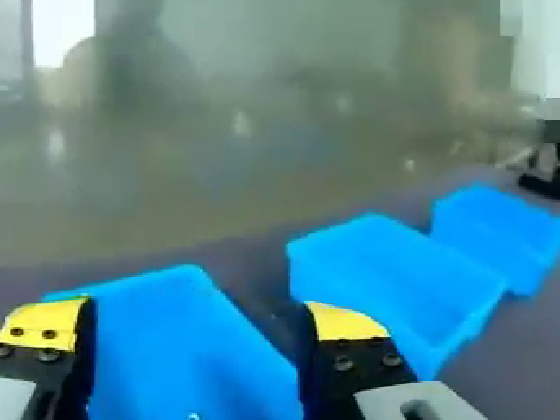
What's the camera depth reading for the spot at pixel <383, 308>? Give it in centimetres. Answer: Roughly 22.7 centimeters.
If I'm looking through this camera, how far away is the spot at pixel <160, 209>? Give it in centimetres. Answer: Roughly 37.2 centimeters.
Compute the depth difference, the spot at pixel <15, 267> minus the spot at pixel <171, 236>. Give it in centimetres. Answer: Roughly -10.7 centimeters.
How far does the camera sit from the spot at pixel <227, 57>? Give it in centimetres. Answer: Roughly 34.3 centimeters.
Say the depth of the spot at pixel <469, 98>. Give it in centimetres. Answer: Roughly 63.1 centimeters.
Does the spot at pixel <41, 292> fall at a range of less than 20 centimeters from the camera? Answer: No.
